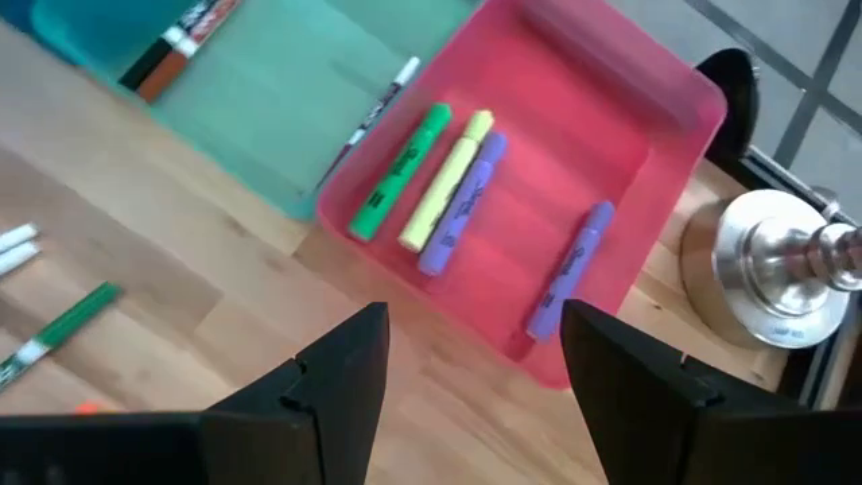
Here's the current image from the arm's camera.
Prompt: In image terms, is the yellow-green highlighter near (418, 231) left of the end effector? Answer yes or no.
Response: yes

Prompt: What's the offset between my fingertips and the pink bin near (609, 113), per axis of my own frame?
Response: right 136 mm, up 30 mm and forward 292 mm

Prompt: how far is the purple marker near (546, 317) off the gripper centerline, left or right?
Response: right 65 mm

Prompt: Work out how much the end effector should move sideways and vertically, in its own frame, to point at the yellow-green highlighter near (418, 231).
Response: left 24 mm and down 41 mm

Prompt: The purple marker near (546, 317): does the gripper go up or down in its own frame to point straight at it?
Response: down

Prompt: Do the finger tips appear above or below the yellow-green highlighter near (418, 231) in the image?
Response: below

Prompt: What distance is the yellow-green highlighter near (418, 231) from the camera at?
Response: about 301 mm

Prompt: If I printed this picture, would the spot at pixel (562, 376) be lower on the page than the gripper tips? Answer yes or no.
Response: yes

